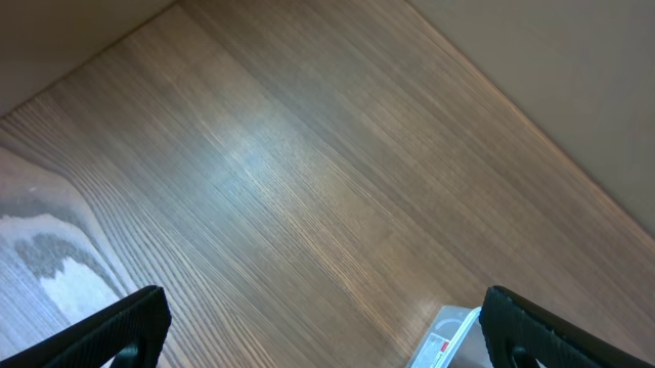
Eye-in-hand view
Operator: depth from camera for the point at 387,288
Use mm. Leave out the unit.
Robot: 440
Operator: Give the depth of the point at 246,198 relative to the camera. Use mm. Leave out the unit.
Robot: 452
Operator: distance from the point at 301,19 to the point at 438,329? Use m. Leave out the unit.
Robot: 0.487
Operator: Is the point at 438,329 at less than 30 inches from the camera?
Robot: Yes.
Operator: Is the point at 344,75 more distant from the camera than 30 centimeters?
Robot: Yes.
